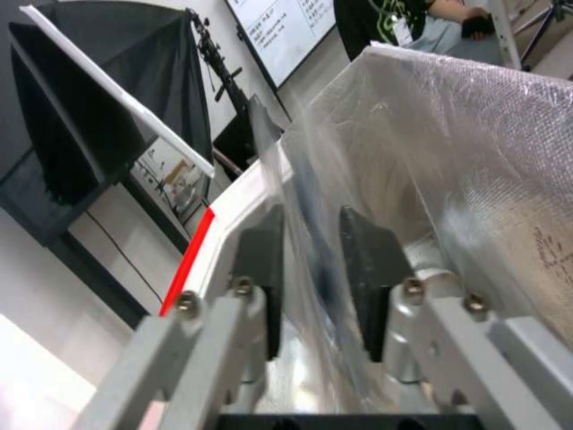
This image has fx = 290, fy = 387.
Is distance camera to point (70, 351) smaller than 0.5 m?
no
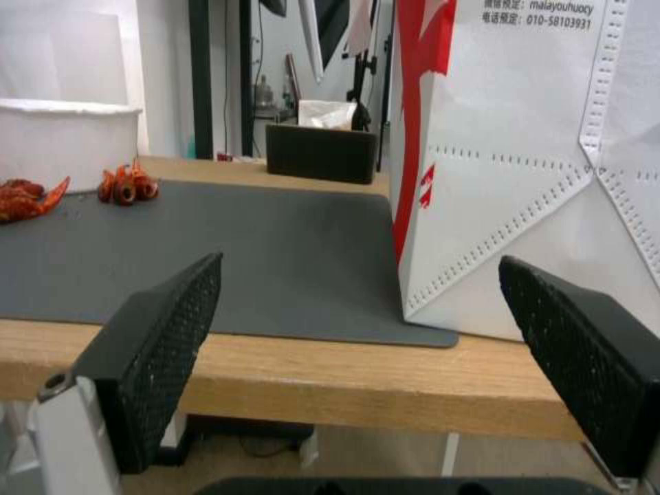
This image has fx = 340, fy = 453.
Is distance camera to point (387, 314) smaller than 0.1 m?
no
